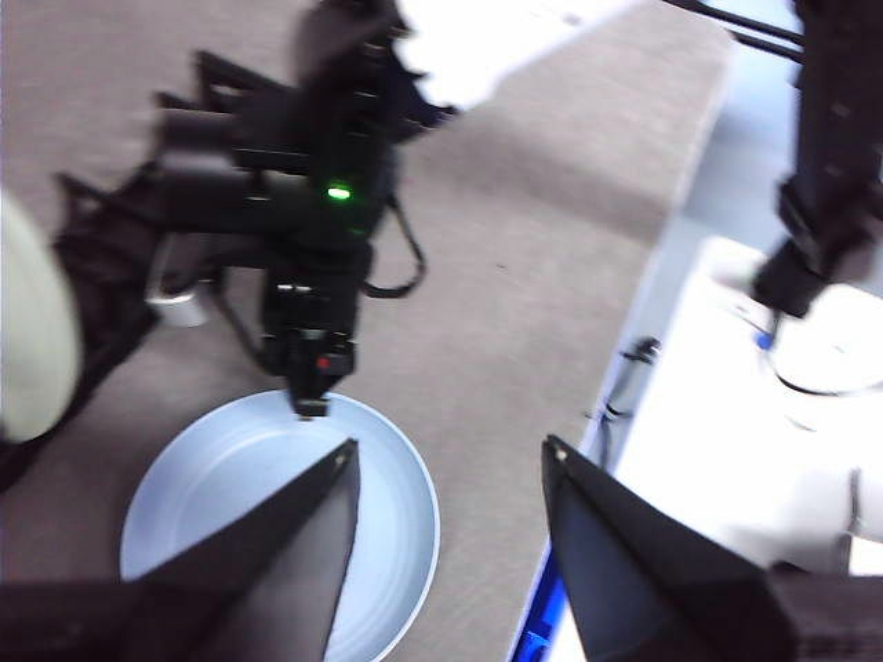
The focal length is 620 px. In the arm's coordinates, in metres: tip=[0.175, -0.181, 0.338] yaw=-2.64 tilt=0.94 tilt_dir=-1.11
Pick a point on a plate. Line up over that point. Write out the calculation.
Plate: pixel (250, 444)
Where the gripper would land: (424, 653)
Gap right in the image ≈ -0.133 m
Gap up in the image ≈ 0.137 m
Image right, in the arm's axes = (cos(yaw), sin(yaw)) = (cos(-2.64), sin(-2.64)) = (-0.877, -0.481)
Image up, in the arm's axes = (-sin(yaw), cos(yaw)) = (0.481, -0.877)
Move = gap right * image right + gap up * image up = -0.133 * (-0.877, -0.481) + 0.137 * (0.481, -0.877) = (0.183, -0.056) m
Goal = tip + move = (0.175, -0.181) + (0.183, -0.056) = (0.358, -0.237) m
Distance to move = sqrt(0.183^2 + (-0.056)^2) = 0.191 m
Lined up before moving (within 0.02 m)? 0.191 >= 0.02, so no
